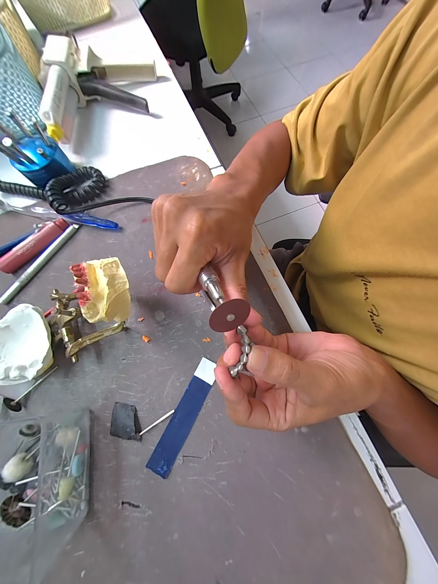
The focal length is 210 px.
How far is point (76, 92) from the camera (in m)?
0.275
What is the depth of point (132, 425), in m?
0.186
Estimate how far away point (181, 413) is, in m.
0.191
